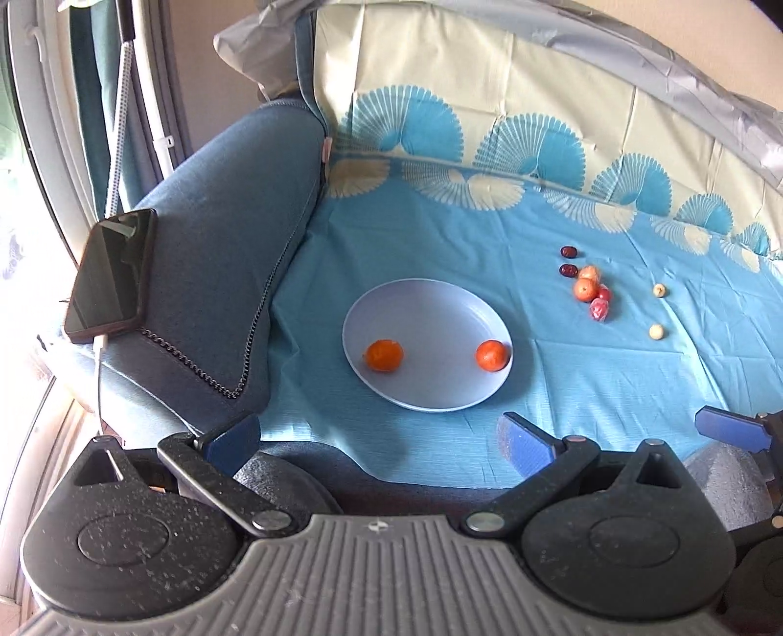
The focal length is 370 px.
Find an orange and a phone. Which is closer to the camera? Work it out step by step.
Orange: pixel (384, 356), depth ~ 38.3 cm
Phone: pixel (107, 301), depth ~ 22.8 cm
Compare the depths: 22.8 < 38.3
Closer to the camera: phone
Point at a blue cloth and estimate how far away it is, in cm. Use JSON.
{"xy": [618, 387], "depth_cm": 39.4}
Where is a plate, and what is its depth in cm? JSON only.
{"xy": [439, 321], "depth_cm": 44.8}
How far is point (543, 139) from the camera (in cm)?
65.6
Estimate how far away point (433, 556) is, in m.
0.05
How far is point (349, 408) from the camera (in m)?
0.36
